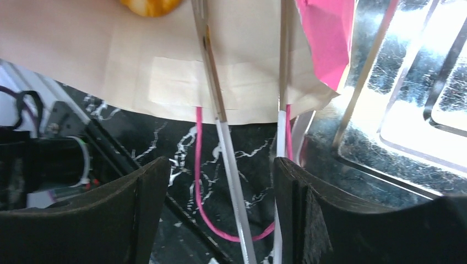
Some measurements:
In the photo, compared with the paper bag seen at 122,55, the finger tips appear lower.
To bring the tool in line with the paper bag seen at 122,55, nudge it left.
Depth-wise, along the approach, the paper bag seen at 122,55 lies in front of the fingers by 11.6 centimetres.
